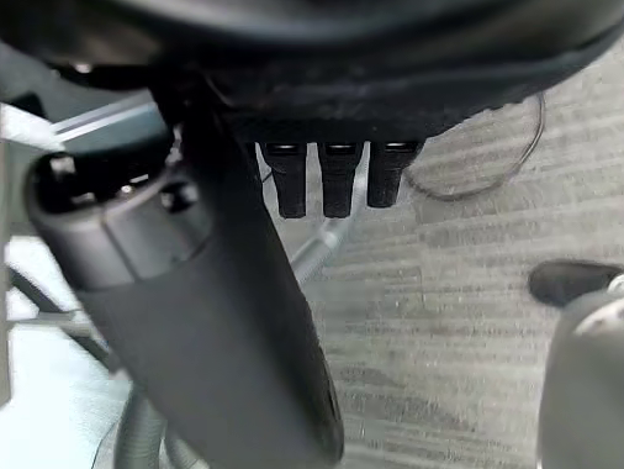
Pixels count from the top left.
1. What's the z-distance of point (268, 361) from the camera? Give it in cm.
6.5
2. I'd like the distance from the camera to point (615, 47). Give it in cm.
51.9
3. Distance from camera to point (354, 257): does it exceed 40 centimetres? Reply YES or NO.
YES
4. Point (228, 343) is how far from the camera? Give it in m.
0.060
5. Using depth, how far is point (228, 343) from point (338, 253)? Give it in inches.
25.8
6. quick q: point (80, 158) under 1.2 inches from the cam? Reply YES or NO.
NO
